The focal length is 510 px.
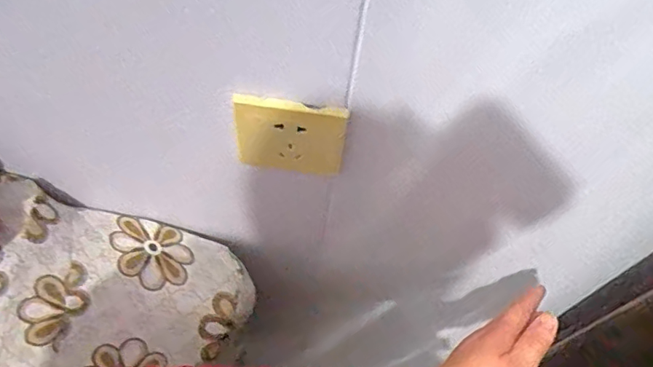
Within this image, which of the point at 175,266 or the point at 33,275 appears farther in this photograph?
the point at 175,266

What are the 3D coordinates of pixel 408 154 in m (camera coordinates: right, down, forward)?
(0.066, -0.024, 0.413)

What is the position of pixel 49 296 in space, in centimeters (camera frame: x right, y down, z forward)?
(-25.8, 10.5, 48.0)

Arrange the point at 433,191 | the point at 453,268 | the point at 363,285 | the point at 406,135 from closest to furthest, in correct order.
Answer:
the point at 406,135 < the point at 433,191 < the point at 453,268 < the point at 363,285

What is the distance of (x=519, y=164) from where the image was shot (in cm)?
41.7

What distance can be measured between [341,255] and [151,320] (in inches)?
8.90

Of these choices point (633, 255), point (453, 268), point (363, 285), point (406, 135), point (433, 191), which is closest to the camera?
point (406, 135)

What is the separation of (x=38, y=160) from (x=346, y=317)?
1.380ft

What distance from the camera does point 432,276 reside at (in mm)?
621

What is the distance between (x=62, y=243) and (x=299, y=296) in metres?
0.304

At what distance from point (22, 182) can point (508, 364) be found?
0.463 m

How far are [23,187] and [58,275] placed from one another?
9.0cm

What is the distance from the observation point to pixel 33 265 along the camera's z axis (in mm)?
474

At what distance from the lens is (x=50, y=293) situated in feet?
1.577

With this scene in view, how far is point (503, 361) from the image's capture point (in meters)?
0.403

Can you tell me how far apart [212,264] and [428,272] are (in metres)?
0.255

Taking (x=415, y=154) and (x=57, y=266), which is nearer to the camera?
(x=415, y=154)

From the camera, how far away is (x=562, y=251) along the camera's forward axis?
1.730 ft

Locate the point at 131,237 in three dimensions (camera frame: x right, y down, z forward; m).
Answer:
(-0.202, 0.056, 0.533)

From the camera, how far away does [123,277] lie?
513 mm

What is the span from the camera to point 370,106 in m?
0.361

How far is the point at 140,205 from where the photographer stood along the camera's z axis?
0.560 m

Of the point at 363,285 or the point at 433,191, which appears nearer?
the point at 433,191
